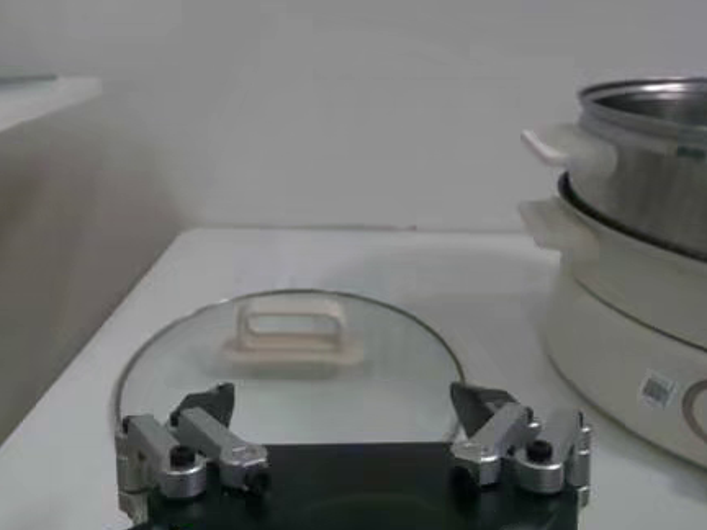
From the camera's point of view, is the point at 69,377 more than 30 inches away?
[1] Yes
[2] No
2
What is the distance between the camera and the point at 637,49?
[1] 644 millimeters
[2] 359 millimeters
1
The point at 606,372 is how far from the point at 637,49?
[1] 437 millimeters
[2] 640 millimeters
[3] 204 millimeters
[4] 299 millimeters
1
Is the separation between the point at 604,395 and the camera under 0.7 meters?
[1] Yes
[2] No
1
